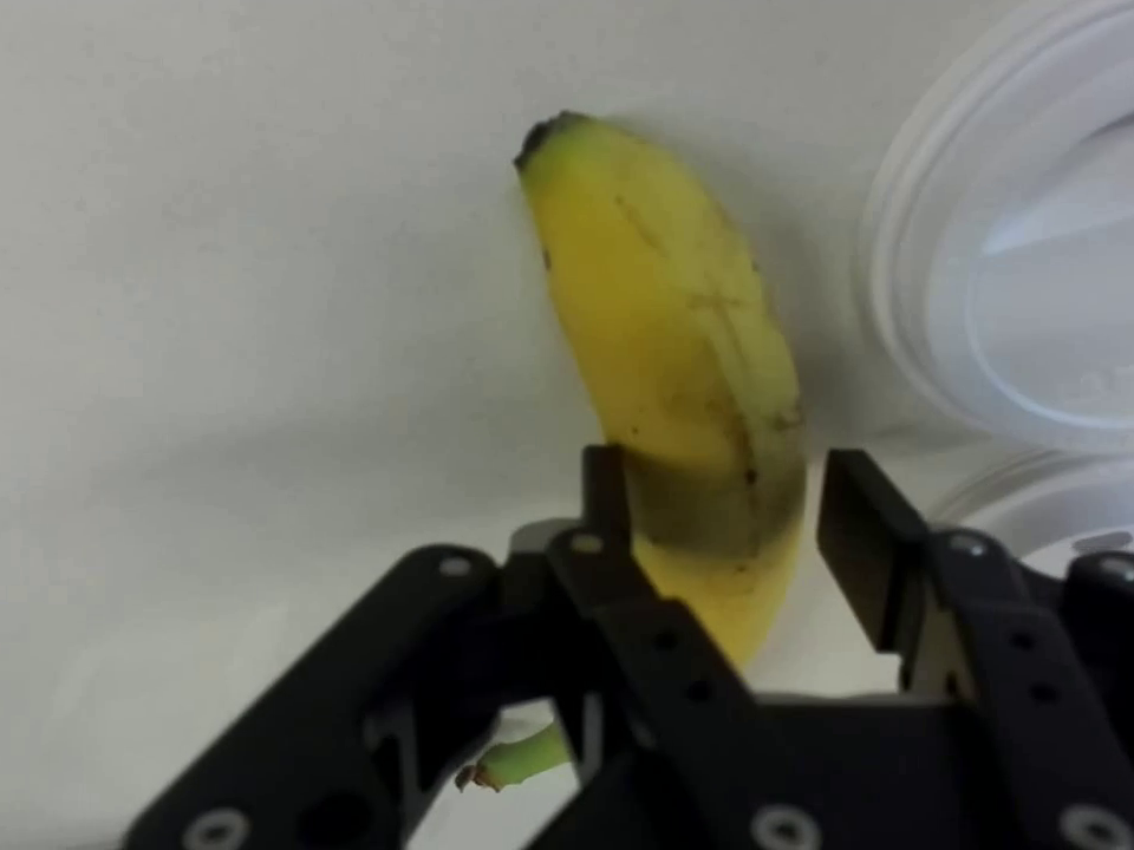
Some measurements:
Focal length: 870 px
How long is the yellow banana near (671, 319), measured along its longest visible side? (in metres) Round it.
Approximately 0.11 m.
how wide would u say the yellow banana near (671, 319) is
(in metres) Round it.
Somewhere near 0.04 m.
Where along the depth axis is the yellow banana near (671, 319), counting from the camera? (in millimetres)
The yellow banana near (671, 319) sits about 145 mm away.
